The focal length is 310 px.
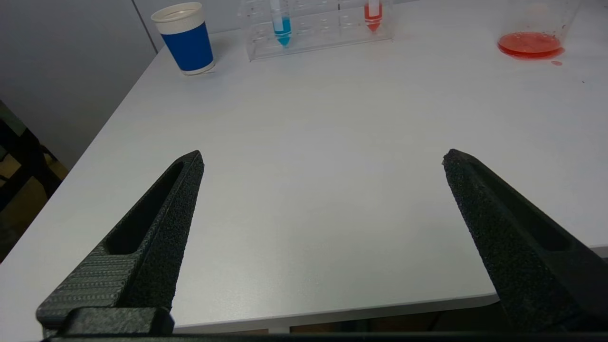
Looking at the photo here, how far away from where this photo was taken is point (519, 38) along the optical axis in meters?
0.426

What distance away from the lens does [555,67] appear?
37.9 cm

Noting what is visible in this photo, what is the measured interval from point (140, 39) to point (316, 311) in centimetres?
69.8

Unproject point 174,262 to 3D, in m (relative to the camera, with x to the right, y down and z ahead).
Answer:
(-0.038, 0.028, 0.090)

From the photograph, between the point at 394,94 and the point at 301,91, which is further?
the point at 301,91

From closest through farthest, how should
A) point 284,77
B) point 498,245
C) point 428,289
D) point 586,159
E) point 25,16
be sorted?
point 498,245, point 428,289, point 586,159, point 284,77, point 25,16

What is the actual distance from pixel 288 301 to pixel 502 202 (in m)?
0.162

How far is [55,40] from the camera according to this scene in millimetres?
657

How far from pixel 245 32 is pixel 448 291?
462 millimetres

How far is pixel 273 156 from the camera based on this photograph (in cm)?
32.6

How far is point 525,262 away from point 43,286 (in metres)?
0.331

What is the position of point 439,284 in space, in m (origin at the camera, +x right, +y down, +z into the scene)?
(0.094, 0.078, 0.206)

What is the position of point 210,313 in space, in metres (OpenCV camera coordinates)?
(-0.064, 0.102, 0.215)

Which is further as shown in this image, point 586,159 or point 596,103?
point 596,103

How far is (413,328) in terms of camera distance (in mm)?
212

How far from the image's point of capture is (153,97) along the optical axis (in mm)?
474

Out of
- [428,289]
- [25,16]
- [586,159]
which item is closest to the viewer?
[428,289]

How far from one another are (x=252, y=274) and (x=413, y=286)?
0.116 m

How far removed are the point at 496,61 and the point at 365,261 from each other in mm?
354

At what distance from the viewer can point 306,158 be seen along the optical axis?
1.037ft

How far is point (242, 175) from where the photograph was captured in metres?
0.313

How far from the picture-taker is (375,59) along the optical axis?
0.460 m

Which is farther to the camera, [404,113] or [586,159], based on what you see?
[404,113]
